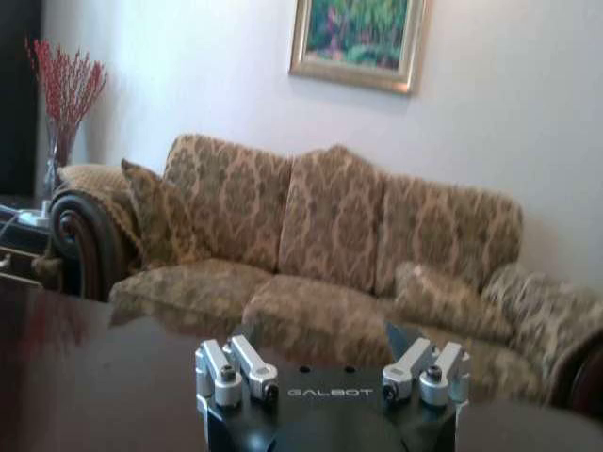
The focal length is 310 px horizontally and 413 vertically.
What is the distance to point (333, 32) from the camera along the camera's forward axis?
2.020 metres

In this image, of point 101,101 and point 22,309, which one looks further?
point 101,101

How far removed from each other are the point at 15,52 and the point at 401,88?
8.483 feet

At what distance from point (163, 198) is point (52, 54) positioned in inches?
64.49

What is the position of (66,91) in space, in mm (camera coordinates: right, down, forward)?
(-1607, -718, 2060)

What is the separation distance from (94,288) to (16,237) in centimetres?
47.3

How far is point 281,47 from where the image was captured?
6.781 feet

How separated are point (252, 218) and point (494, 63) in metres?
1.686

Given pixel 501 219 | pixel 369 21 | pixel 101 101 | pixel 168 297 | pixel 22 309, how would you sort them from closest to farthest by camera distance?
pixel 22 309 < pixel 168 297 < pixel 501 219 < pixel 369 21 < pixel 101 101

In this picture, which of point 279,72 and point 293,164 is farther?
point 279,72

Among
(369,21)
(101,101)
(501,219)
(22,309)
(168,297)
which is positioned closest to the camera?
(22,309)

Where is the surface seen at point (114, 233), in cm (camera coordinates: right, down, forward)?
(-78.1, 0.0, 125.9)

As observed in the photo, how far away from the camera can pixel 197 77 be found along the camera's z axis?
2135 mm

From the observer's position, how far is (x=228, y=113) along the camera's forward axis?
212.8 cm

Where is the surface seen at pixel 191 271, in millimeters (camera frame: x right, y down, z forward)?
(-499, 130, 1365)

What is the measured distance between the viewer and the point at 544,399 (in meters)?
1.046

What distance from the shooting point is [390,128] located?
79.77 inches

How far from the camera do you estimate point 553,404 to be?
41.28 inches

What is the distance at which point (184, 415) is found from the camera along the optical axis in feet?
1.643

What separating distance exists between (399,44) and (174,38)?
5.034 feet

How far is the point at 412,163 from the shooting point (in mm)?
2013

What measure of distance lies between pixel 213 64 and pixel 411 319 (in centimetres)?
178.3

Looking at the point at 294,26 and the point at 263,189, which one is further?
the point at 294,26
